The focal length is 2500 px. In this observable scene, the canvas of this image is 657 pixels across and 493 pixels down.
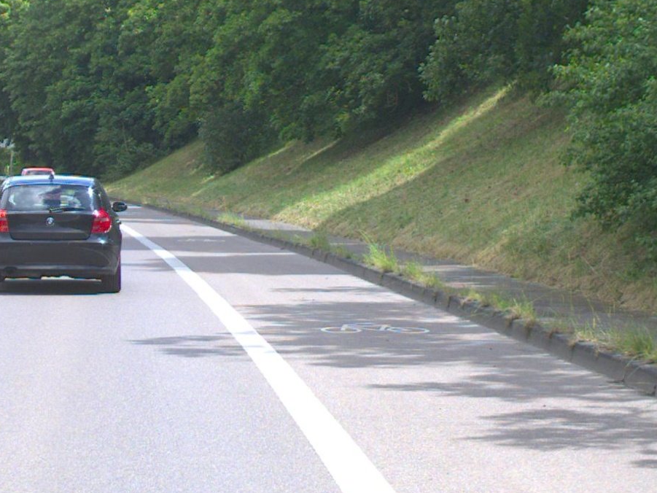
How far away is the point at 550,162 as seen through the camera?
143 ft

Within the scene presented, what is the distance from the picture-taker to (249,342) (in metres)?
21.8

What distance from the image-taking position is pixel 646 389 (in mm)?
17564

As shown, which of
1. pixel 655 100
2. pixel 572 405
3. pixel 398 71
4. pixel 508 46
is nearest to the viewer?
pixel 572 405

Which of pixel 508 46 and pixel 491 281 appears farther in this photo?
pixel 508 46

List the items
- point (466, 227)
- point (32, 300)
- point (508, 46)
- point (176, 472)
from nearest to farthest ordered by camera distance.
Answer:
1. point (176, 472)
2. point (32, 300)
3. point (466, 227)
4. point (508, 46)

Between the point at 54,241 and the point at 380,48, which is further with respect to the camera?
the point at 380,48

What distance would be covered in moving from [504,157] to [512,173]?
21.4 ft

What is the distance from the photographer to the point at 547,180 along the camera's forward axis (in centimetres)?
4041

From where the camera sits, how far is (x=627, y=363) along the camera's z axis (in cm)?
1856

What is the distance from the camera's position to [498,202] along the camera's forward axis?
4111 cm

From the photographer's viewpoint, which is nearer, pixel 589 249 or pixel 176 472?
pixel 176 472

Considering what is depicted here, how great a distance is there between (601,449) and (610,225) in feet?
56.7

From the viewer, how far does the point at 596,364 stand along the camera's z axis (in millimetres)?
19749

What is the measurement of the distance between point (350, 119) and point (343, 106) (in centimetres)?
50

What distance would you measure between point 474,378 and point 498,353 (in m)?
2.49

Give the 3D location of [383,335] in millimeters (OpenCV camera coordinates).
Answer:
(498, 810, 22969)

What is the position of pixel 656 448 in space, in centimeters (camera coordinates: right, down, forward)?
(180, 110, 1388)

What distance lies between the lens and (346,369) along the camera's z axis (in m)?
18.9

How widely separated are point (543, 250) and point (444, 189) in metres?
17.6

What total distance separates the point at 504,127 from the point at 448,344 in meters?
38.7

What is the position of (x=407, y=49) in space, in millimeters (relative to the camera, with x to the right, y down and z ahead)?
(2276, -5642, 72290)

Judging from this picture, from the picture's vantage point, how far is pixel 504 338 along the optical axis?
74.4 ft
